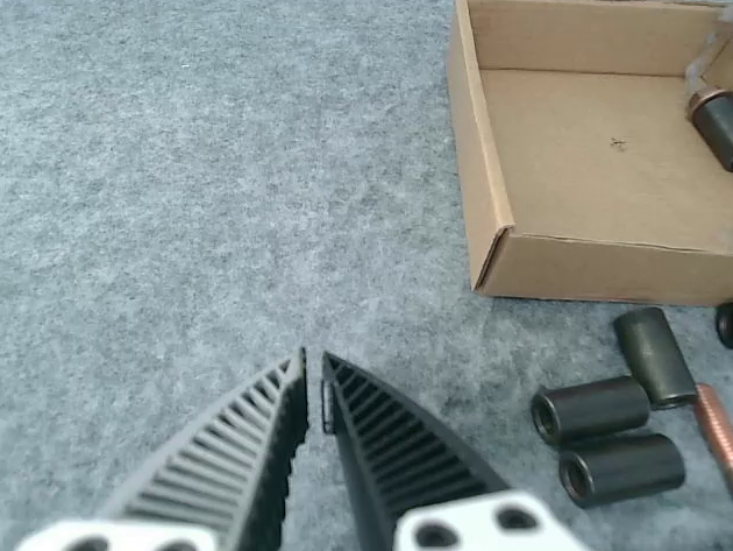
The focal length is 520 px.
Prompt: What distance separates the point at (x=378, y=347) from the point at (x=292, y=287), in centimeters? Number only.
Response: 4.6

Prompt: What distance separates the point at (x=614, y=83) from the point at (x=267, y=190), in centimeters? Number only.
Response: 21.0

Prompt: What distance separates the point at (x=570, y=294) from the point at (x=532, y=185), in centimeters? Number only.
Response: 7.2

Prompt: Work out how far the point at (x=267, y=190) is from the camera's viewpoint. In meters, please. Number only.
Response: 0.252

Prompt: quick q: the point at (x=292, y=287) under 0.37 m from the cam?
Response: Yes

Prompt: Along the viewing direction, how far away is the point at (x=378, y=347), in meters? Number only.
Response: 0.208

